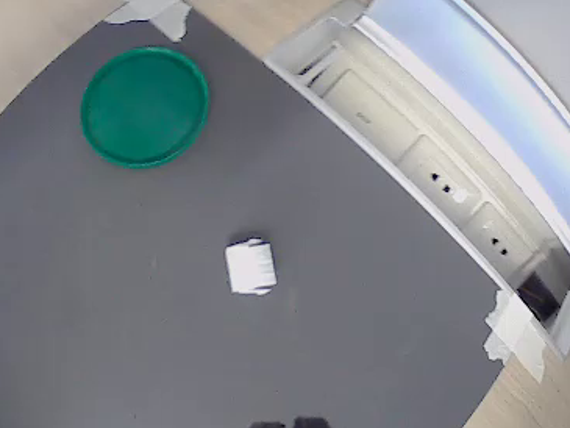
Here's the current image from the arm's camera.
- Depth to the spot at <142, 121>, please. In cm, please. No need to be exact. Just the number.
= 26
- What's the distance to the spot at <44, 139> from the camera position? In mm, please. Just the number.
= 242
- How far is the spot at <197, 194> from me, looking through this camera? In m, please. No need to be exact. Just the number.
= 0.26
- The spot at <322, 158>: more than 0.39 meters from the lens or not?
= Nope.
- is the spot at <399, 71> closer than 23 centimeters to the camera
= Nope.
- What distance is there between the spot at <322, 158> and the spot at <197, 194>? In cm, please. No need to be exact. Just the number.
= 8
